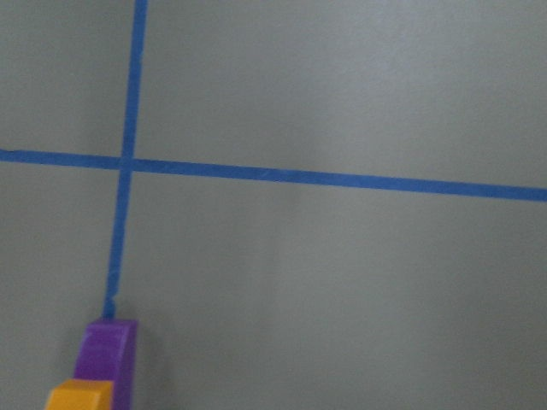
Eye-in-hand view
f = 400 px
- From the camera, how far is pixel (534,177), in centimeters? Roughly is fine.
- around 30 centimeters
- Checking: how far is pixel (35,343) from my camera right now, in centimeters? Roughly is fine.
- around 30 centimeters
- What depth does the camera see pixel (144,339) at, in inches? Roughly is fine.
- around 12 inches
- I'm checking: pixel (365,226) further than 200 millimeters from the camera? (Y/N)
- Y
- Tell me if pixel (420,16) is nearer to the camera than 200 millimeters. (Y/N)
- N
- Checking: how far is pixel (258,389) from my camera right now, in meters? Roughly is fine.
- around 0.30 meters
